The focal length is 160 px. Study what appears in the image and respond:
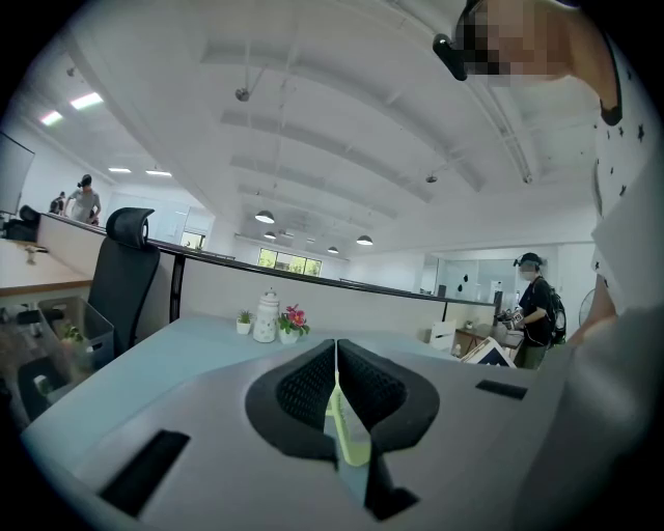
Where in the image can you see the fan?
(348,437)

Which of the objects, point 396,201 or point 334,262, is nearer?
point 396,201

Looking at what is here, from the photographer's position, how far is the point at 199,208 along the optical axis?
12.154 feet

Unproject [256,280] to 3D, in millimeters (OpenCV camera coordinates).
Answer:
(-338, 72, 653)

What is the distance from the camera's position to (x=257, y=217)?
363.7 centimetres

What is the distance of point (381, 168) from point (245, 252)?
5265mm

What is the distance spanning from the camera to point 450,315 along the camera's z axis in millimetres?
1164

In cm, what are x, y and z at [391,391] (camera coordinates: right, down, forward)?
(2.7, 5.9, 5.8)

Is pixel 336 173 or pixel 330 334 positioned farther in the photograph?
pixel 336 173

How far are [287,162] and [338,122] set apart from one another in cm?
172.6

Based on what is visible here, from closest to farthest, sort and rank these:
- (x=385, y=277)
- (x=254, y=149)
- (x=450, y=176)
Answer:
(x=450, y=176) → (x=254, y=149) → (x=385, y=277)

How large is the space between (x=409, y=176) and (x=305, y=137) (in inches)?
99.34

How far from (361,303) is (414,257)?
443.9 centimetres

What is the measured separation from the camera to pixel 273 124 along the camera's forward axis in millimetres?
2383

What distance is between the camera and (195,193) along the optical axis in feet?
8.20

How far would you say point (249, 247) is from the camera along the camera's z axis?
5.53 meters

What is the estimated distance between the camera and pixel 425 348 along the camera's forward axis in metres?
0.69

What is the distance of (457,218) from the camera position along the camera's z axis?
11.207 ft
